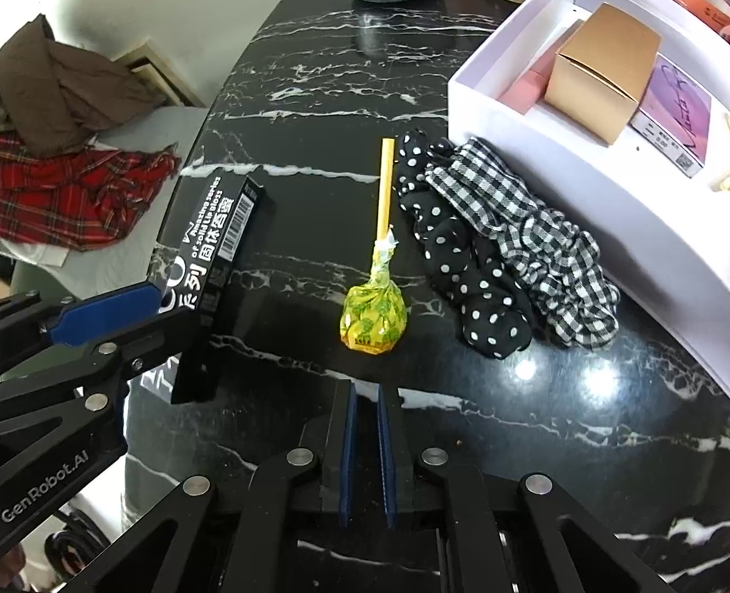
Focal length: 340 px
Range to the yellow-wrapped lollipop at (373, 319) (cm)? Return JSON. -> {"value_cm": 11}
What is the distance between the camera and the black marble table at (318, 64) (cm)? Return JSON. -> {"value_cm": 18}
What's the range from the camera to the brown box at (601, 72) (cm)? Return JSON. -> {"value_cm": 10}
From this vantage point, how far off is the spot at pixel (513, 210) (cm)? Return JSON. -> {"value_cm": 10}
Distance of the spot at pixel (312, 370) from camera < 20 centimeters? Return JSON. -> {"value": true}
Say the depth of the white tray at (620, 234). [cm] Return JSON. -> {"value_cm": 9}
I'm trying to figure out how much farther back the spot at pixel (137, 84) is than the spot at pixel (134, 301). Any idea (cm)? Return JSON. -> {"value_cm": 37}
